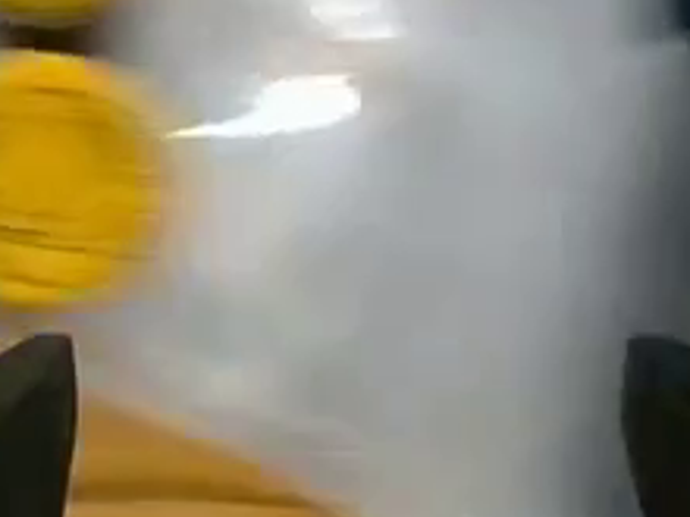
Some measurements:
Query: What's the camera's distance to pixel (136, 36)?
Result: Roughly 29.2 centimeters
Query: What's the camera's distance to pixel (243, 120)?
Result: Roughly 29.9 centimeters
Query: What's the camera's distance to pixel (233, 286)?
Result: Roughly 29.7 centimeters
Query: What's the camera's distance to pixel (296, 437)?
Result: Roughly 30.1 centimeters
